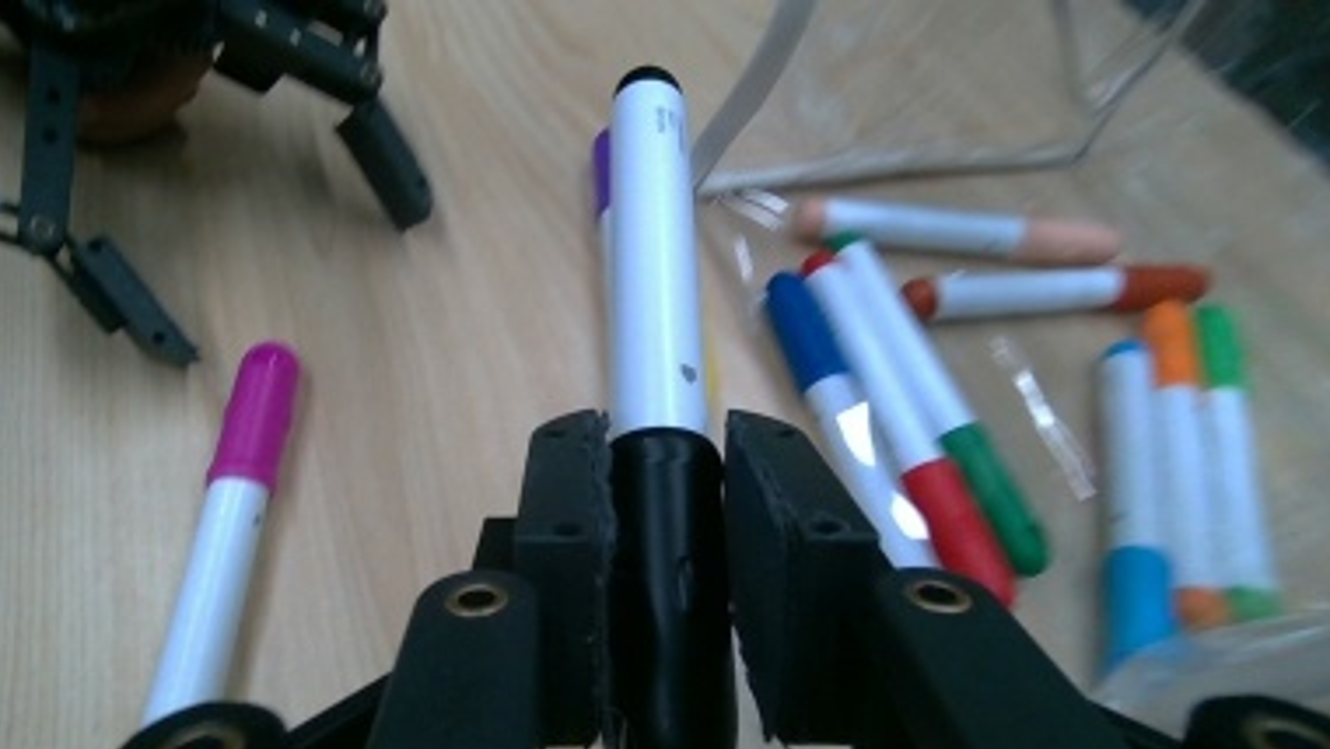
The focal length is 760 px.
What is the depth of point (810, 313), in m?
0.25
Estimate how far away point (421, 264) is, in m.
0.26
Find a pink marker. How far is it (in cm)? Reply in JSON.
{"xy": [260, 411], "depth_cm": 20.3}
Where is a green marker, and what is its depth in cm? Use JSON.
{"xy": [964, 442], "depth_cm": 22.8}
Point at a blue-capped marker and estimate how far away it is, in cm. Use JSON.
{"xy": [1139, 596], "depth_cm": 21.3}
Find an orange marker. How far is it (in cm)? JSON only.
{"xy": [1202, 607], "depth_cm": 21.4}
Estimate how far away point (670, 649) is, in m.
0.09
